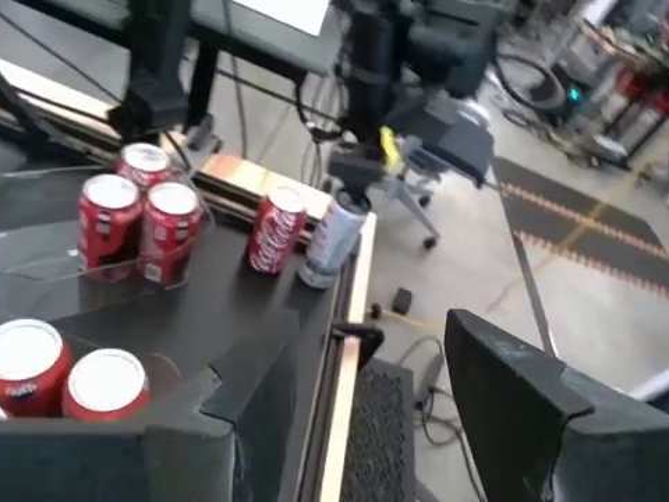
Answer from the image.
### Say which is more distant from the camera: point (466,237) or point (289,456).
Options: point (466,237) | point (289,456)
point (466,237)

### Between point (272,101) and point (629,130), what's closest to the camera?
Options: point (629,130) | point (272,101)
point (272,101)

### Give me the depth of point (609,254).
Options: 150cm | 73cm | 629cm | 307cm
307cm

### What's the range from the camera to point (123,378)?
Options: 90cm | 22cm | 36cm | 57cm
36cm

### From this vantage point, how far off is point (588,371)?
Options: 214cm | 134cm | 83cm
214cm

